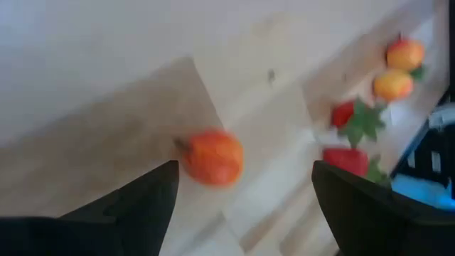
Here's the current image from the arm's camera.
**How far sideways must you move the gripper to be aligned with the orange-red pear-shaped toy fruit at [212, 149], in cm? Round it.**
2 left

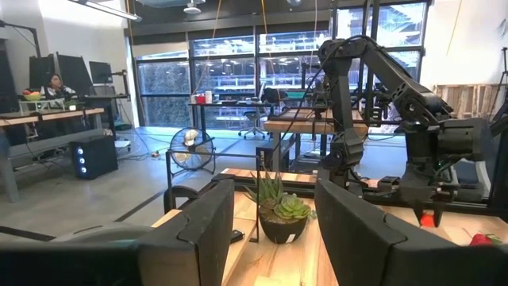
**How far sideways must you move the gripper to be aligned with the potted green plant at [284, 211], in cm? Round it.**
5 right

